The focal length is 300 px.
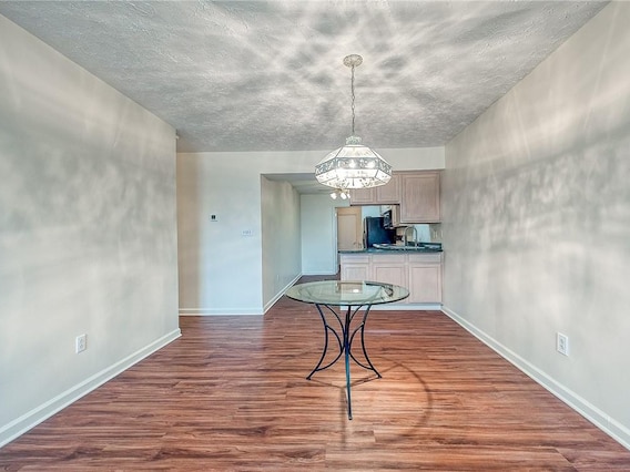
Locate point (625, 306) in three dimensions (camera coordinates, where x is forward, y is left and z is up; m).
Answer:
(1.49, -1.60, -0.36)

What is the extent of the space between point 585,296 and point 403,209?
2.82m

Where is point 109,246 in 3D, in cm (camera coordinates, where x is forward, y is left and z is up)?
(252, 164, -8)

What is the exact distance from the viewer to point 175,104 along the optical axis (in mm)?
2837

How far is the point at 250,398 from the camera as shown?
212cm

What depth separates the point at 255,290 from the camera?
14.4 ft

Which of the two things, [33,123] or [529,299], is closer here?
[33,123]

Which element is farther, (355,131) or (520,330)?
(355,131)

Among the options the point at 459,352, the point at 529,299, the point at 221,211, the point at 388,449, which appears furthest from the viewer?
the point at 221,211

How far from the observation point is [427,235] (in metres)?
4.96

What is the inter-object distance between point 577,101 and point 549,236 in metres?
0.87

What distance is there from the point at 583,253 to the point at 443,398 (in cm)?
128

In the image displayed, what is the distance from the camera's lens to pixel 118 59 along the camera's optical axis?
83.6 inches

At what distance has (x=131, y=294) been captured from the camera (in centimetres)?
276

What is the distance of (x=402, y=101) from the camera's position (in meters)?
2.72

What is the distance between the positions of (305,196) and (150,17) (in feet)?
21.9

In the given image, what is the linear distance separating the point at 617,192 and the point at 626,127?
324 millimetres

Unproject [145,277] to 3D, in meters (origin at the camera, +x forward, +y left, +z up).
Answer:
(2.95, 1.59, -0.39)

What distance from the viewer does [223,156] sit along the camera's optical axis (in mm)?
4412

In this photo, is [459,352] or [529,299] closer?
[529,299]

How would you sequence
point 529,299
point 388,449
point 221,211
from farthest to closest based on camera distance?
point 221,211 > point 529,299 > point 388,449

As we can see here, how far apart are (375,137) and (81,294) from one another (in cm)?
328

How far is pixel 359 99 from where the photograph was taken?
8.76ft
